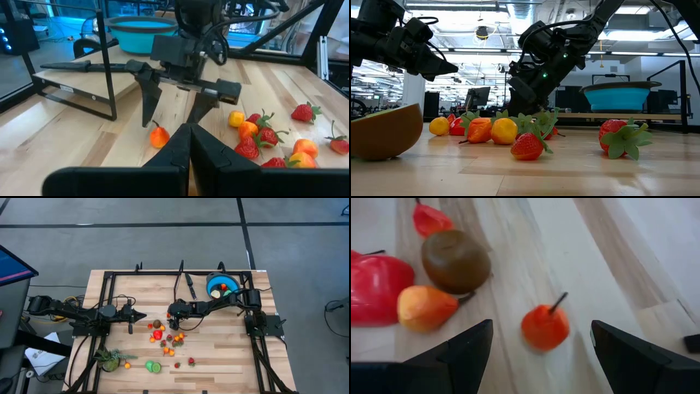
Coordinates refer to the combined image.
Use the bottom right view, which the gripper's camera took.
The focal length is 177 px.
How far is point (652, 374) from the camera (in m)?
0.061
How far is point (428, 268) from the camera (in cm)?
12.6
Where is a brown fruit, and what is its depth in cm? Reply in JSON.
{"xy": [454, 260], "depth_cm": 12.2}
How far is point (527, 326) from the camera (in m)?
0.111
